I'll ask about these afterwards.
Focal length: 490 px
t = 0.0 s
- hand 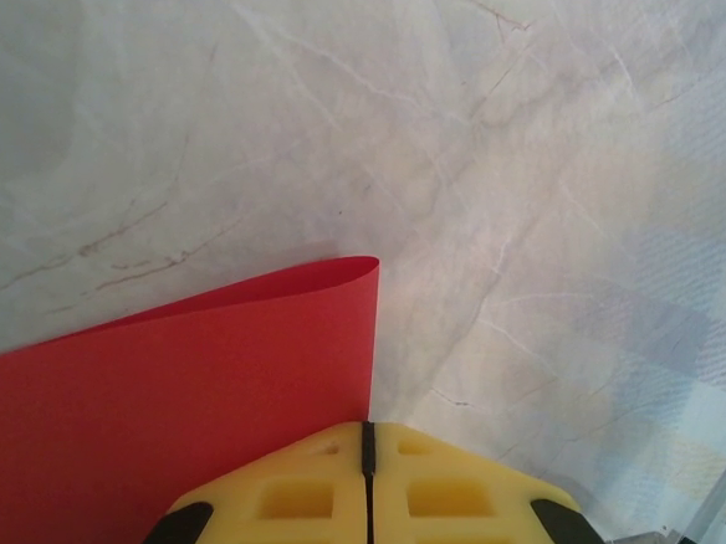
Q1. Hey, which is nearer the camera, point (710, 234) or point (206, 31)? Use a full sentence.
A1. In this photo, of point (710, 234) and point (206, 31), the one closer to the camera is point (206, 31).

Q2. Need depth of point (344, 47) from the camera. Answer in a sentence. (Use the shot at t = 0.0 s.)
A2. The distance from the camera to point (344, 47) comes out to 68 millimeters.

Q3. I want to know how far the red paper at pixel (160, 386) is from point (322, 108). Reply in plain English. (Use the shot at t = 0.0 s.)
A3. Straight-line distance, the red paper at pixel (160, 386) to point (322, 108): 43 millimeters.

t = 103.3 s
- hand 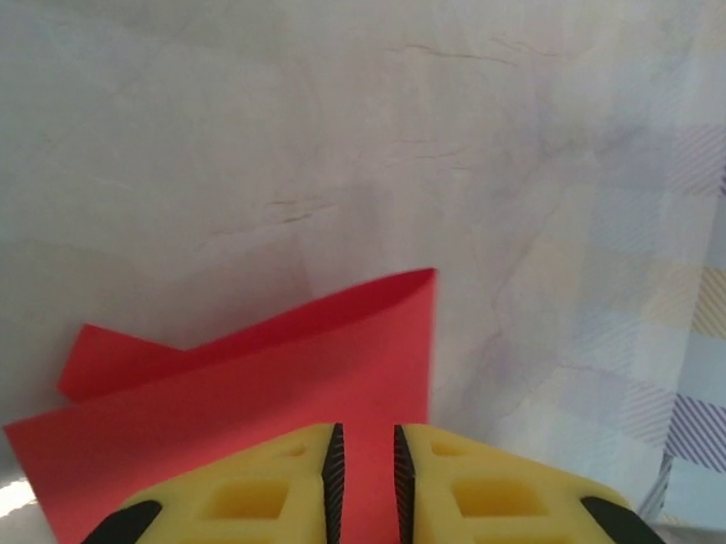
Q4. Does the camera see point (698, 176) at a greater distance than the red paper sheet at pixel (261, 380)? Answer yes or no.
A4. yes

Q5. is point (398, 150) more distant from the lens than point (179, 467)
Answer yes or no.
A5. yes

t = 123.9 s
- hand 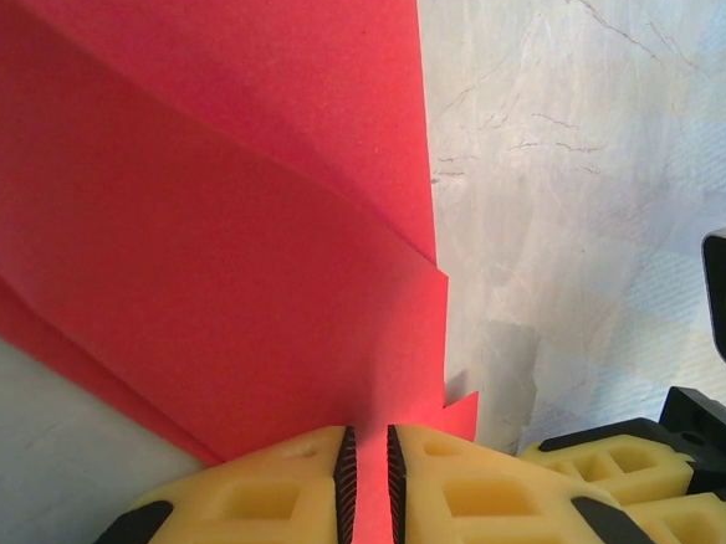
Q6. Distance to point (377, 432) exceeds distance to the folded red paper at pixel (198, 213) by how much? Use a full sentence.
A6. Depth-wise, point (377, 432) exceeds the folded red paper at pixel (198, 213) by 36 millimeters.

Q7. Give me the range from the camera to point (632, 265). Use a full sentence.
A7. The estimated depth of point (632, 265) from the camera is 181 millimeters.

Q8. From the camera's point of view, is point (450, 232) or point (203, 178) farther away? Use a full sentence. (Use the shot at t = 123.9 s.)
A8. Depth comparison of point (203, 178) and point (450, 232): the farther is point (450, 232).

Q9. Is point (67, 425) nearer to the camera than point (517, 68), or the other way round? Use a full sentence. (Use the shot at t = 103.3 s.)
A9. Comparing point (517, 68) with point (67, 425), the nearer to the camera is point (67, 425).

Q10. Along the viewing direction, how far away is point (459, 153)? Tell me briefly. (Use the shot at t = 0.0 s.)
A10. The distance from the camera to point (459, 153) is 89 millimeters.

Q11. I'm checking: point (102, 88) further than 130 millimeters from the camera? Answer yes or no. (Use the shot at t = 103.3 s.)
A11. no

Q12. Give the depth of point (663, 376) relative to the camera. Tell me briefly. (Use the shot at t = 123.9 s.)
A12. The depth of point (663, 376) is 264 millimeters.

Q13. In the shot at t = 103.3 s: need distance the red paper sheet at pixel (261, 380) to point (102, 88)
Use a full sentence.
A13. The 3D distance between the red paper sheet at pixel (261, 380) and point (102, 88) comes to 71 millimeters.

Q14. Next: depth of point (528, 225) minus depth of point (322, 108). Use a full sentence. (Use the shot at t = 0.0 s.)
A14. From the viewpoint, point (528, 225) is farther than point (322, 108) by approximately 44 millimeters.

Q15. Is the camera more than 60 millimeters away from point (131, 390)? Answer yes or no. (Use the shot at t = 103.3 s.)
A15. yes

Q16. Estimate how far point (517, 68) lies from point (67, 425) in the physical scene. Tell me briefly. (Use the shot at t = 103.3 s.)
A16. The estimated distance from point (517, 68) to point (67, 425) is 180 millimeters.

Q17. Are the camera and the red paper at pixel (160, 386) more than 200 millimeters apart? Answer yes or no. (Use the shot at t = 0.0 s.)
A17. no

